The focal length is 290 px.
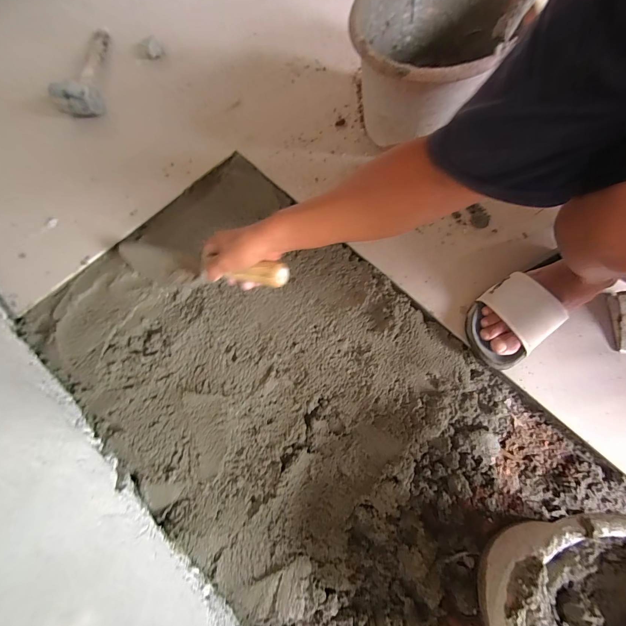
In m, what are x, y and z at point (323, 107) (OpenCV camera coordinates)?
(0.024, -0.453, 0.629)

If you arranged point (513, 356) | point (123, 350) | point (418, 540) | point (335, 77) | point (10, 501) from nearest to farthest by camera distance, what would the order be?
1. point (10, 501)
2. point (418, 540)
3. point (513, 356)
4. point (123, 350)
5. point (335, 77)

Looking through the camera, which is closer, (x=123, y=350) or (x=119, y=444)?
(x=119, y=444)

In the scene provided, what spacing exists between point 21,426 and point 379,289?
1.741 feet

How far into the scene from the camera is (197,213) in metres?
0.575

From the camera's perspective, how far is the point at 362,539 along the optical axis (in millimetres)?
412

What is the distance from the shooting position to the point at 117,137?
63.2 centimetres

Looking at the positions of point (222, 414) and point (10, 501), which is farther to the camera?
point (222, 414)

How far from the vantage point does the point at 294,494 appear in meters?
0.421

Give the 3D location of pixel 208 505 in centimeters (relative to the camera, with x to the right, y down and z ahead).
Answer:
(-15.4, 28.3, 42.2)

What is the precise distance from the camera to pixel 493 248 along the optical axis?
1.702 ft

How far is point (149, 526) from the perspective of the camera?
38.1 centimetres

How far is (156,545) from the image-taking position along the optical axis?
0.370m

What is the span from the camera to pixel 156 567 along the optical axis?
34.6cm

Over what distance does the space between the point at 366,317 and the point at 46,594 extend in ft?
1.541

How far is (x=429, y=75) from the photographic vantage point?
1.300 feet

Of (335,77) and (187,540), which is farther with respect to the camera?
(335,77)

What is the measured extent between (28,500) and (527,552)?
498 millimetres

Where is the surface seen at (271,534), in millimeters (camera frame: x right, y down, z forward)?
(-60, 316, 410)

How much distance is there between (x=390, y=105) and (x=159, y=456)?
0.683m

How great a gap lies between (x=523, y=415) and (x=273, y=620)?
472 millimetres

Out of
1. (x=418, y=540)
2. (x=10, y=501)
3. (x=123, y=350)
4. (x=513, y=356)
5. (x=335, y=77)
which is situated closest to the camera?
(x=10, y=501)

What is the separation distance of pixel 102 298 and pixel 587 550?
2.488 ft
